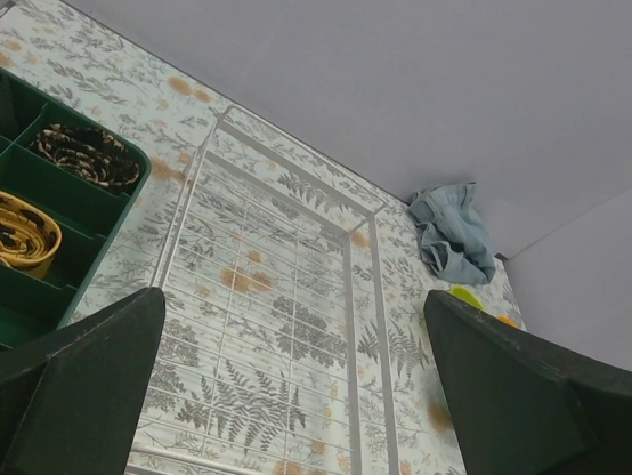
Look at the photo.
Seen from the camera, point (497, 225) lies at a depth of 109.7 cm.
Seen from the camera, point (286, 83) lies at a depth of 80.3 cm.
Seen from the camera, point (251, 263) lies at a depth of 59.8 cm.
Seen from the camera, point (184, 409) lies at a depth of 43.1 cm.
